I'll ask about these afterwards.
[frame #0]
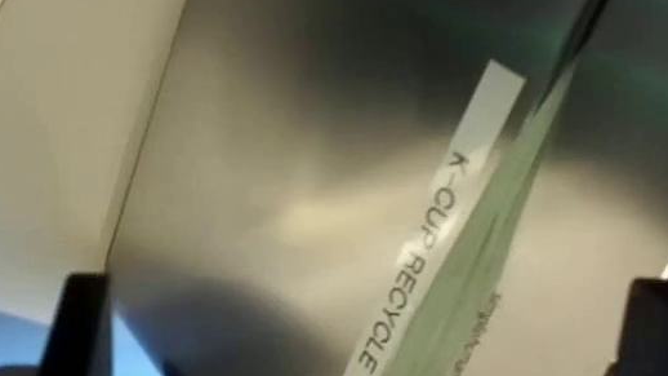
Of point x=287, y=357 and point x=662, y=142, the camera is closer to point x=662, y=142.
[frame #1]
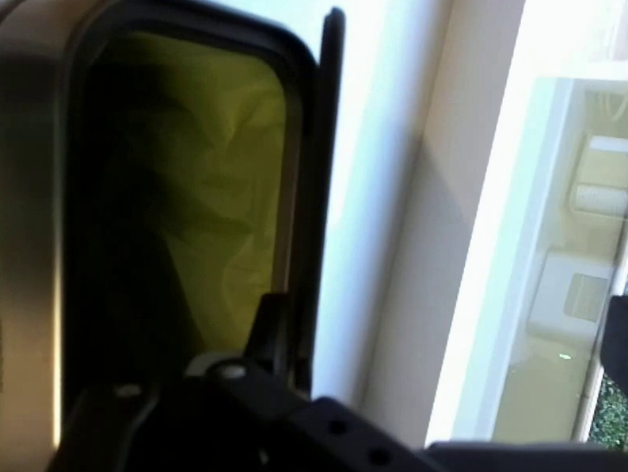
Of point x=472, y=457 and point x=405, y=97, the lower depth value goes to point x=472, y=457.
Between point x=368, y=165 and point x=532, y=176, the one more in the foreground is point x=368, y=165.
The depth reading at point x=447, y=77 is 0.781 meters.
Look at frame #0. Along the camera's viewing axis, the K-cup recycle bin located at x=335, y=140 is 0.288 meters out.
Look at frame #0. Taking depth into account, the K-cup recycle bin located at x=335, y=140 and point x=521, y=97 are 0.066 meters apart.
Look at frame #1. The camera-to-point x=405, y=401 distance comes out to 0.776 meters.
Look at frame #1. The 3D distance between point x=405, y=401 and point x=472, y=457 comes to 0.717 meters.
